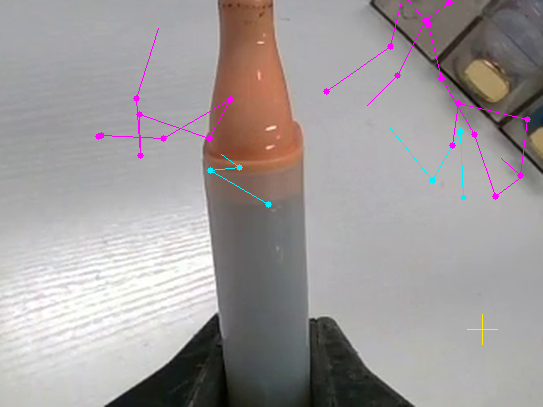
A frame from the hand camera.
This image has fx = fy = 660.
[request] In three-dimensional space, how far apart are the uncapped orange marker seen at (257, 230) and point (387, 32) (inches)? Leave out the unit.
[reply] 20.2
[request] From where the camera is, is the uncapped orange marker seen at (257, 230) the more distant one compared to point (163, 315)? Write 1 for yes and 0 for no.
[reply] 0
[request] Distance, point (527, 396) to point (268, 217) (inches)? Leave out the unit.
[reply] 16.9
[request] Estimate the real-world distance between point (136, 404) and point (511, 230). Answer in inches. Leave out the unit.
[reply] 19.1
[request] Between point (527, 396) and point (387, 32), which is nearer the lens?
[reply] point (527, 396)
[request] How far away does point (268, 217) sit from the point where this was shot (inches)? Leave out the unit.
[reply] 3.7
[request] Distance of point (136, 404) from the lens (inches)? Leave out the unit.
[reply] 3.6
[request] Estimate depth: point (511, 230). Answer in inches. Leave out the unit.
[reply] 20.7
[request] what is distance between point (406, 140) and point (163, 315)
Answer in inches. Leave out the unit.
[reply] 9.9
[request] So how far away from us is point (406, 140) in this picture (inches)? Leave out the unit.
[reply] 20.5
